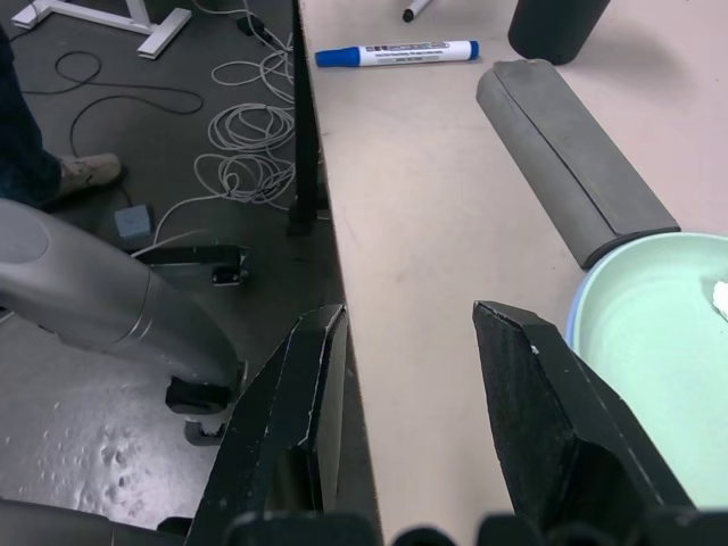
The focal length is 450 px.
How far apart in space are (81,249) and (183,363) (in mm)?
196

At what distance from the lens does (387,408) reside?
0.590ft

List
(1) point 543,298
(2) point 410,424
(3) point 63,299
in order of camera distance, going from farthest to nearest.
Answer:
(3) point 63,299
(1) point 543,298
(2) point 410,424

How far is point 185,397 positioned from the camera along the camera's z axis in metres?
0.700

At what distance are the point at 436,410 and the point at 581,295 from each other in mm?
76

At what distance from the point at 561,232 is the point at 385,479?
15.6 cm

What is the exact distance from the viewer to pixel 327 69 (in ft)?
0.937

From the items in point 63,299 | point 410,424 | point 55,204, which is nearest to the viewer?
point 410,424

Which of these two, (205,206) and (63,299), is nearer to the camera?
(63,299)

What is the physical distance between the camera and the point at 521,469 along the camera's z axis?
0.243ft

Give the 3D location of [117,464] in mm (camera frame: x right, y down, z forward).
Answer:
(-425, 336, 774)

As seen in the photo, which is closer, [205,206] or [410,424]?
[410,424]

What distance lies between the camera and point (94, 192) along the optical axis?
3.295 feet

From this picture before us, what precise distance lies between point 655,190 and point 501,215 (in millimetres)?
104

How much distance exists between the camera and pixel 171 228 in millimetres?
995

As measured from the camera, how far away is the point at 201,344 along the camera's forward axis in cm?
56.5

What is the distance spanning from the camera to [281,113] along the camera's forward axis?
120.0 centimetres

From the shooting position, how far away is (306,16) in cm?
31.3

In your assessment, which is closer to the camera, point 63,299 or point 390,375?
point 390,375

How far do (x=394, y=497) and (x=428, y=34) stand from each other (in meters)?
0.299

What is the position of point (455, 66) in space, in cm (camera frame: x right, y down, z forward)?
(6.5, -14.1, 30.3)

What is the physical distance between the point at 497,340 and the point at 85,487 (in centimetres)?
90.2

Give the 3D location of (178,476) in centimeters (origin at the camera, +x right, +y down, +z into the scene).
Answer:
(-31.8, 35.4, 77.1)
